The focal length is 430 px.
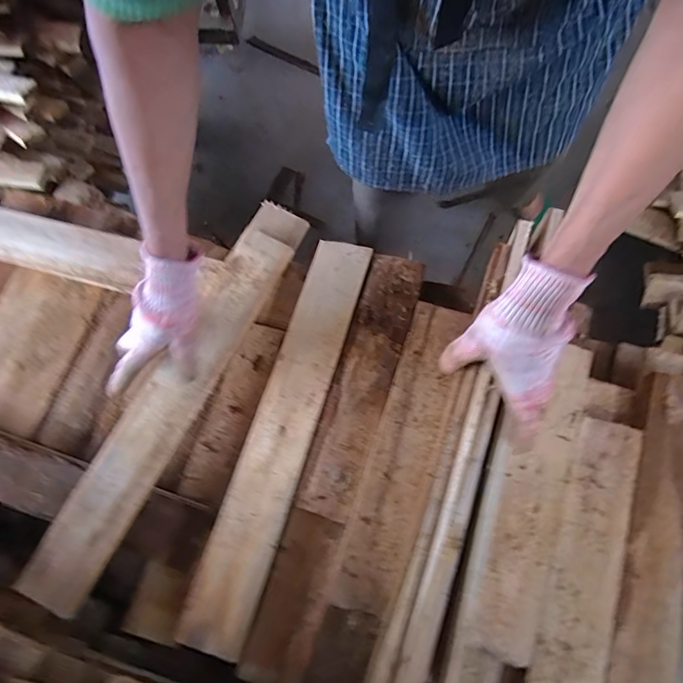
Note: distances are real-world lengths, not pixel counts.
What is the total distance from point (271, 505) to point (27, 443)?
33.5 cm

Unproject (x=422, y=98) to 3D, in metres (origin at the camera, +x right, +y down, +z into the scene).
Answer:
(0.107, -0.323, 0.567)

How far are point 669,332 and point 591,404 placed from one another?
0.501 metres

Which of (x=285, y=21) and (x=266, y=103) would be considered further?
(x=285, y=21)

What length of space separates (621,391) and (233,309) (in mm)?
488

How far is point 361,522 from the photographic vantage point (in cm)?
47.9

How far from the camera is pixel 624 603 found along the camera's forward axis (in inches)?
17.49

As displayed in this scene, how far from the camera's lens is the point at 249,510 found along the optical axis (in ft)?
1.601

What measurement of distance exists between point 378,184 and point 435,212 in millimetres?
570

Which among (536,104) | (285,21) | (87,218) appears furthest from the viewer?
(285,21)

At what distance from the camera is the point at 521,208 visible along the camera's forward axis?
1.136 m

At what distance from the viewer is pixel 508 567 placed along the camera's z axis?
46.2 centimetres

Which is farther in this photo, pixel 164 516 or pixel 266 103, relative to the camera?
pixel 266 103

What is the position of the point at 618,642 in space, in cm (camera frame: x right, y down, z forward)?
(28.3, 30.7, 43.6)

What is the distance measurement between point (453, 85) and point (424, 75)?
40mm

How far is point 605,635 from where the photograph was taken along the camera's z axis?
0.437 metres

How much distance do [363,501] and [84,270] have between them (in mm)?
486

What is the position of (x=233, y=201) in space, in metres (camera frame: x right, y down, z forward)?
(-0.326, -0.422, 1.286)

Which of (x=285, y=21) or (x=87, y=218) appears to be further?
(x=285, y=21)

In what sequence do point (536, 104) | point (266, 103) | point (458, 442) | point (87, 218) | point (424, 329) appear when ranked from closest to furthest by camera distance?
point (458, 442) < point (424, 329) < point (536, 104) < point (87, 218) < point (266, 103)

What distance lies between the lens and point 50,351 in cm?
60.4

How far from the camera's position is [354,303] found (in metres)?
0.552

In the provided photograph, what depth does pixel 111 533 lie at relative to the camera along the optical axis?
0.490 m
